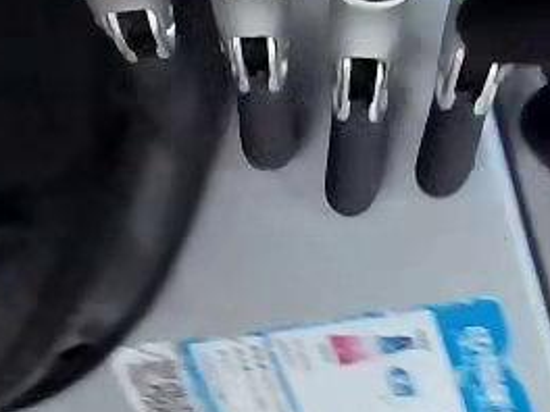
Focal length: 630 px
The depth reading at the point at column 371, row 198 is 13.5 cm.
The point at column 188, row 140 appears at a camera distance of 15.2 cm.
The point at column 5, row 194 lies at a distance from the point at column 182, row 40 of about 6.9 cm.
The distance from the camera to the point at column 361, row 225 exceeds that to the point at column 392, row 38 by 2.9 cm.
